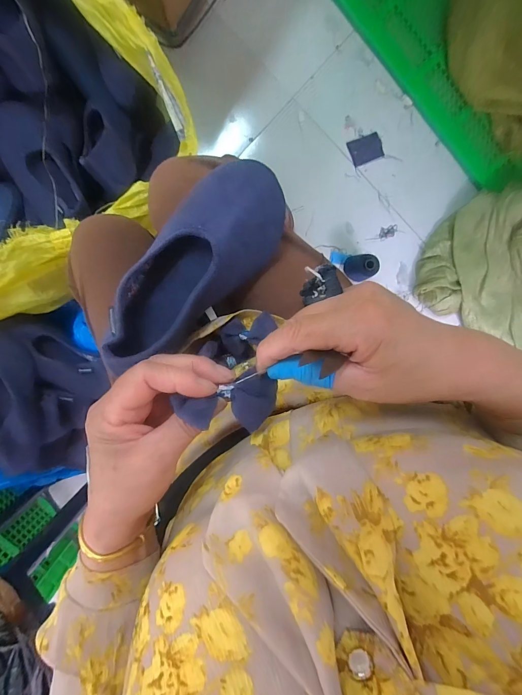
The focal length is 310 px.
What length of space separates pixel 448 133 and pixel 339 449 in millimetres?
955

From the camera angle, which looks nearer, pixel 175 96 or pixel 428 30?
pixel 175 96

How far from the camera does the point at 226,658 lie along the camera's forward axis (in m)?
0.145

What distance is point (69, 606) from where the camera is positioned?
22.5 centimetres

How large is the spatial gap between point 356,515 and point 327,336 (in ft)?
0.311

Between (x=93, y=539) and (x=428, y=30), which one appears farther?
(x=428, y=30)

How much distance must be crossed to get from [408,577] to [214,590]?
0.097 meters

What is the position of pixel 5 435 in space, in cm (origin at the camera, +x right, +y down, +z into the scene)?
(-39.2, 13.5, 48.3)

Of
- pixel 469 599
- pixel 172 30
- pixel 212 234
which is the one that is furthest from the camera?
pixel 172 30

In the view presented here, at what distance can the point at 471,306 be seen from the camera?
79.7 centimetres

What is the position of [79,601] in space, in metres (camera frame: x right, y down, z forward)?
(-0.129, 0.180, 0.223)

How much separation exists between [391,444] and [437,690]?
0.345ft

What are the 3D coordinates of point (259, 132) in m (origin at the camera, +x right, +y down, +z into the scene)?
(-0.004, -0.536, 0.782)

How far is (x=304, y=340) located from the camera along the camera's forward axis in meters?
0.180

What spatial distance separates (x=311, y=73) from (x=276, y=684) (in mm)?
1026

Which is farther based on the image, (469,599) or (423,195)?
(423,195)

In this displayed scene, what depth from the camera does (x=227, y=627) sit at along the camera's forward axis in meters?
0.152

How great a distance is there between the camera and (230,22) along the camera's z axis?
2.435 ft

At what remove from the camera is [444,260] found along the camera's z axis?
0.795m

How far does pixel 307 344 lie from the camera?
0.594ft

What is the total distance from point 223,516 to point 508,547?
0.457 feet

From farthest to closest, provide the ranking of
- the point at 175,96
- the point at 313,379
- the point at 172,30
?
the point at 172,30
the point at 175,96
the point at 313,379

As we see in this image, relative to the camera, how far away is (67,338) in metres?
0.623
